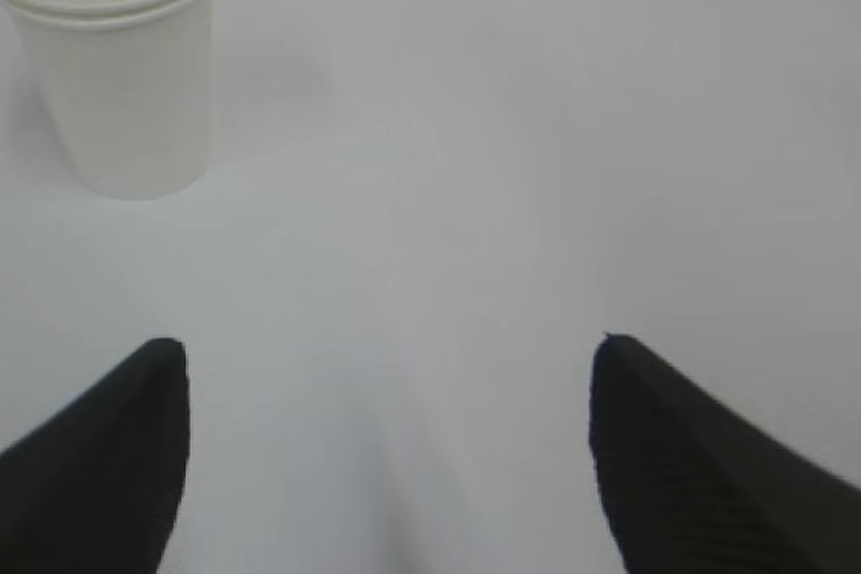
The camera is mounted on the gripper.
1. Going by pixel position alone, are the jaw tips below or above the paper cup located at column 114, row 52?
below
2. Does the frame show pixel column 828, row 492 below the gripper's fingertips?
yes
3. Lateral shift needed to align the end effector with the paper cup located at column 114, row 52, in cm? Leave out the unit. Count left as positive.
+8.5
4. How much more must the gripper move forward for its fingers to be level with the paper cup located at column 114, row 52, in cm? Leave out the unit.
13.3
